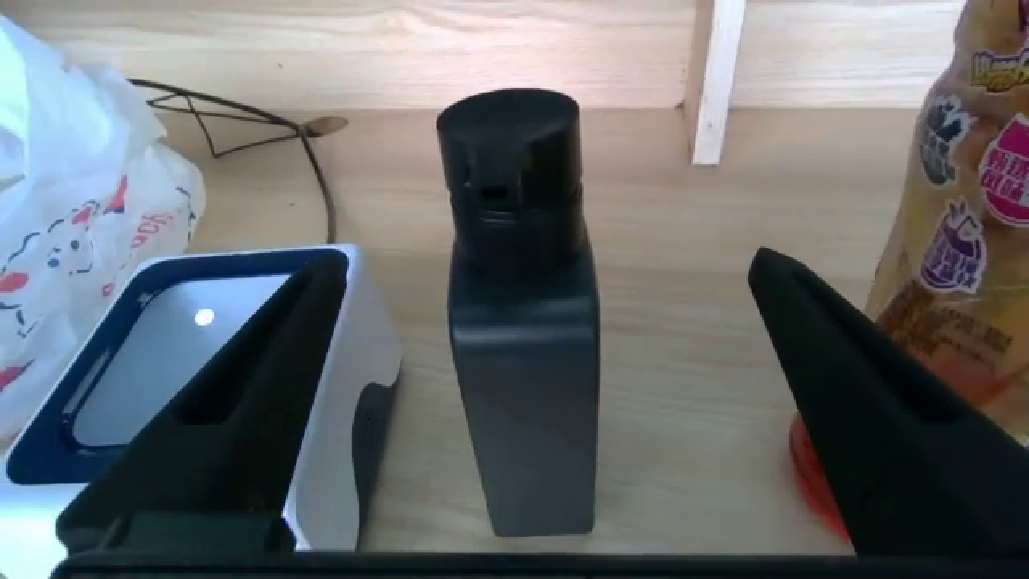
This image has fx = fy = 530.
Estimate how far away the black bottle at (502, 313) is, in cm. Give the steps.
True size ≈ 3.4 cm
Opposite edges: (447, 317), (598, 308)
Size in the image = sqrt((598 - 447)^2 + (317 - 308)^2) = 151 px
Distance = focal length * true size / size in the image = 530 * 3.4 / 151 = 11.9 cm
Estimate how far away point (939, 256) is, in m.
0.119
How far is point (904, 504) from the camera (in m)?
0.075
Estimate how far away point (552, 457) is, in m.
0.150
